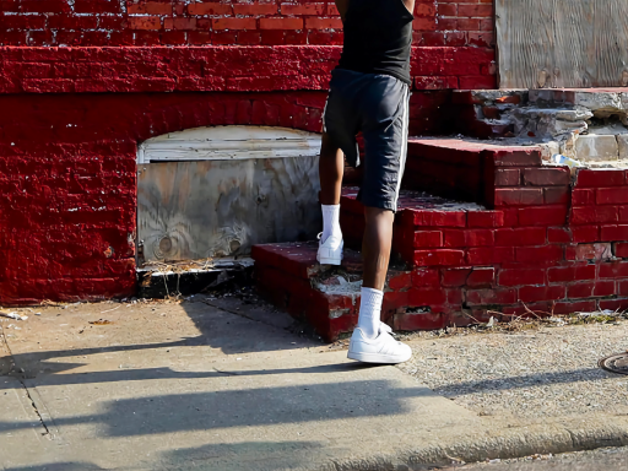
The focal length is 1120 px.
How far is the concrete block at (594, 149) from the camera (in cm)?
662.1
